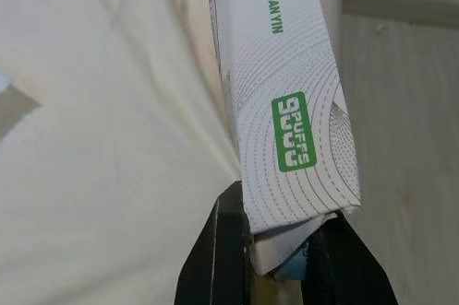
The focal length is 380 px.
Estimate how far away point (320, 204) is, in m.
0.081
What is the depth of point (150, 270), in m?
0.100
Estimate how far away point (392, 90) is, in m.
0.804
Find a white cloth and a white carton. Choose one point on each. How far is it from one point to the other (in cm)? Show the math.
White cloth: at (88, 195), depth ≈ 10.6 cm
White carton: at (287, 114), depth ≈ 9.6 cm
Difference across the image ≈ 6.0 cm
Depth difference = 10.6 - 9.6 = 1.0 cm
Distance = sqrt(difference across the image^2 + depth difference^2) = sqrt(6.0^2 + 1.0^2) = 6.1 cm
